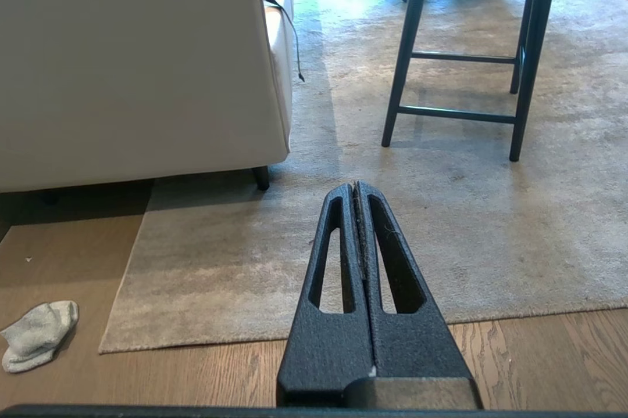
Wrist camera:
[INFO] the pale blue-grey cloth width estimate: 0.11 m
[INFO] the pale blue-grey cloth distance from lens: 0.78 m
